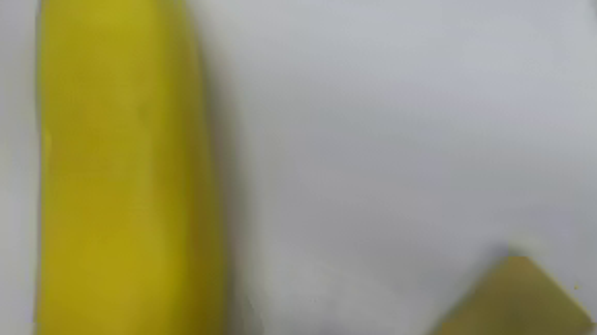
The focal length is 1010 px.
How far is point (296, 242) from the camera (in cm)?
21.4
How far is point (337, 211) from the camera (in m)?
0.21
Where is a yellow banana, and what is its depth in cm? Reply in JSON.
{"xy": [133, 269], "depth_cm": 18.0}
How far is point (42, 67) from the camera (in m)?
0.20
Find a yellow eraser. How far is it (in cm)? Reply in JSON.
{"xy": [513, 327], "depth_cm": 19.9}
